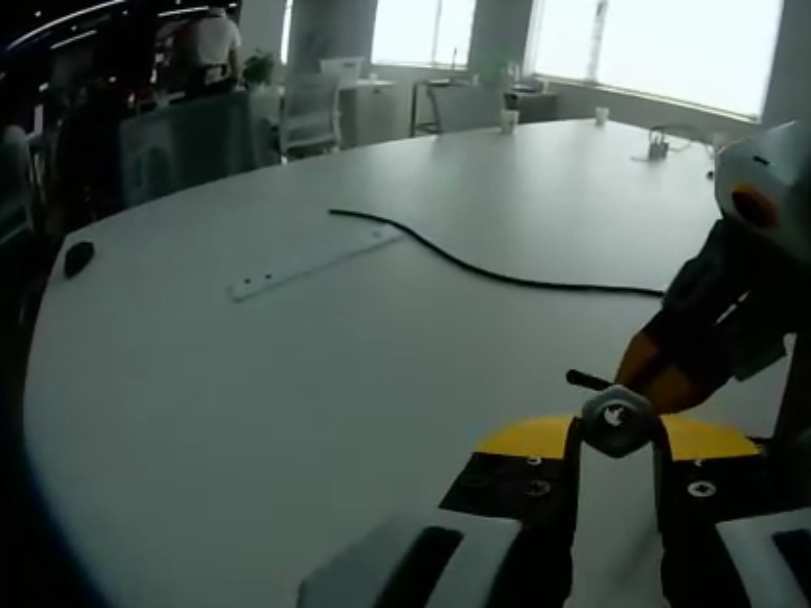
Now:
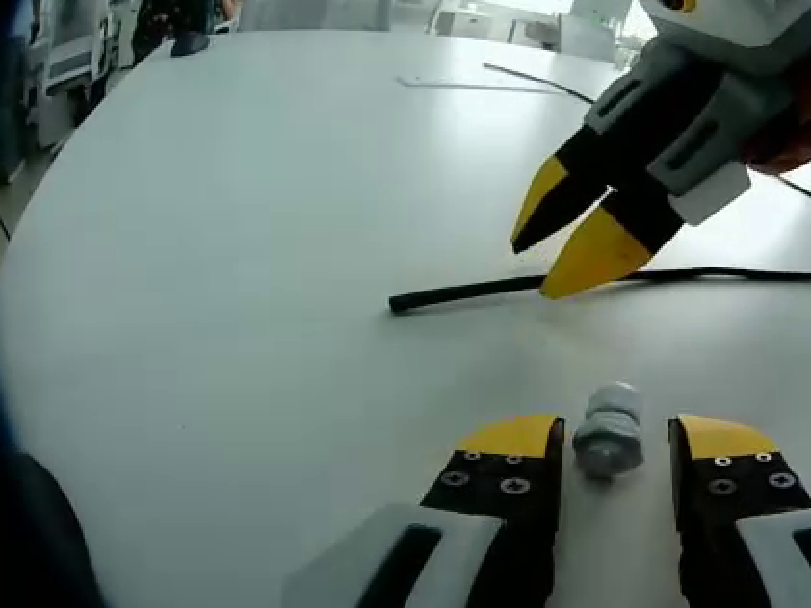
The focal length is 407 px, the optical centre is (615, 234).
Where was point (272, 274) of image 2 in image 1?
out of view
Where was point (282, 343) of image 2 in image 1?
out of view
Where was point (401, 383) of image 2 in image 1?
out of view
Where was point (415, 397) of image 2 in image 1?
out of view
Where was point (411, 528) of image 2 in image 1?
on the gripper
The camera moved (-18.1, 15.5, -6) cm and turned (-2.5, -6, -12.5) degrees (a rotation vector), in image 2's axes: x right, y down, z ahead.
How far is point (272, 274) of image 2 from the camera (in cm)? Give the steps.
Match in image 1: out of view, so can't triangulate
Estimated depth ≈ 13.5 cm
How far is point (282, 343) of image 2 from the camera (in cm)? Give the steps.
Match in image 1: out of view, so can't triangulate
Estimated depth ≈ 11.1 cm
